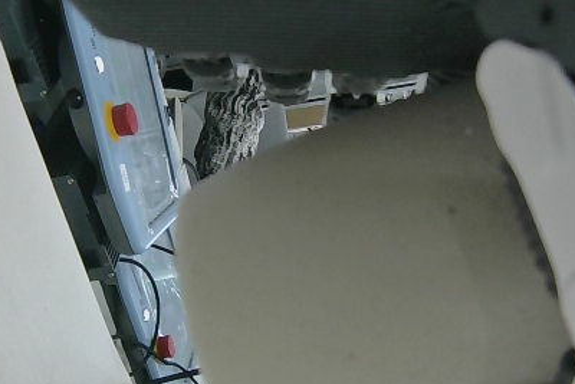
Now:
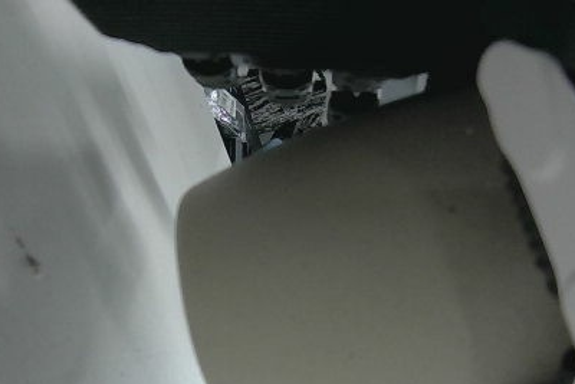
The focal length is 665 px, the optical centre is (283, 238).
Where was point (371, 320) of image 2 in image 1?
moved
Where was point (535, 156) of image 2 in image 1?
moved
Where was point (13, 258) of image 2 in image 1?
out of view
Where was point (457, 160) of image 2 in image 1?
moved
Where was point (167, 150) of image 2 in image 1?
out of view
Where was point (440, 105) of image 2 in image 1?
on the gripper
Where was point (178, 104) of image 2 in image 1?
out of view
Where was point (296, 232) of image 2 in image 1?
moved
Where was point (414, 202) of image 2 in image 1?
moved
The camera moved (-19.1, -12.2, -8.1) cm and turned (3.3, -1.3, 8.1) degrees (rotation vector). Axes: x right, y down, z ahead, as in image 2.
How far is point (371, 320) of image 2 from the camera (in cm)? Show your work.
In image 1: it moved, so can't triangulate
Depth: about 11.0 cm
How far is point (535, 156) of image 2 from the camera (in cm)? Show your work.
In image 1: it moved, so can't triangulate
Depth: about 8.2 cm
